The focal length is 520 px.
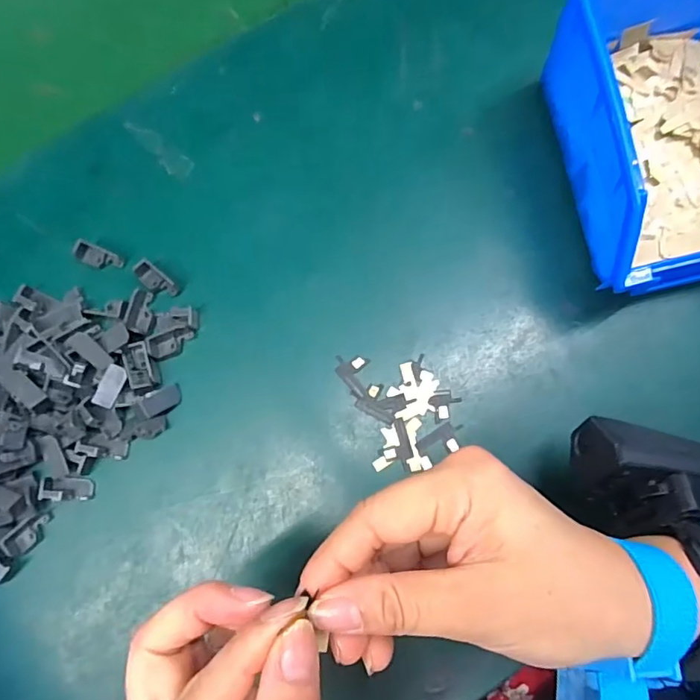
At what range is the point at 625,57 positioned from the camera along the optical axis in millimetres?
280

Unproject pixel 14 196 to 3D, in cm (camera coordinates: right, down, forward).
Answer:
(-17.7, -7.8, 30.0)

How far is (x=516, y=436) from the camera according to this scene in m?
0.258

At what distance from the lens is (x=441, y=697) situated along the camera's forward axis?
0.757ft

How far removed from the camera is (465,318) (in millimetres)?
276

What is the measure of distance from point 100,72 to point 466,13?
20.3 centimetres

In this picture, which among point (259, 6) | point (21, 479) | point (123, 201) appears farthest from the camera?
point (259, 6)

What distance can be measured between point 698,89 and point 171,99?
27.7cm

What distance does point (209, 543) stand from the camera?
25.7 centimetres

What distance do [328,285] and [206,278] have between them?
6.4 cm

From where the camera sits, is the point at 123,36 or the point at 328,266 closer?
the point at 328,266

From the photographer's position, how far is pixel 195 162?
11.74 inches

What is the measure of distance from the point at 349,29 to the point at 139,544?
0.985 ft

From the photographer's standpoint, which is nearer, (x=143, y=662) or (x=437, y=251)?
(x=143, y=662)

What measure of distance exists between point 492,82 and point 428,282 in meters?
0.118

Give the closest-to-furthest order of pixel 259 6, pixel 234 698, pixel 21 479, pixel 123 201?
pixel 234 698 < pixel 21 479 < pixel 123 201 < pixel 259 6

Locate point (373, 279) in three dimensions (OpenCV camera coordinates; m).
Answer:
(0.014, -0.035, 0.282)

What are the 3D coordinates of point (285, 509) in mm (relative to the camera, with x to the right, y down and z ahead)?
(-31, 82, 257)

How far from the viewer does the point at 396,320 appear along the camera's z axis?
0.276m

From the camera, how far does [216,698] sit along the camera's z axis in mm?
142

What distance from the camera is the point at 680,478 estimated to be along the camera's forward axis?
0.608 ft

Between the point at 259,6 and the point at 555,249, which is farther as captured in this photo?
the point at 259,6

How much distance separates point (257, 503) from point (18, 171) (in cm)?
21.9
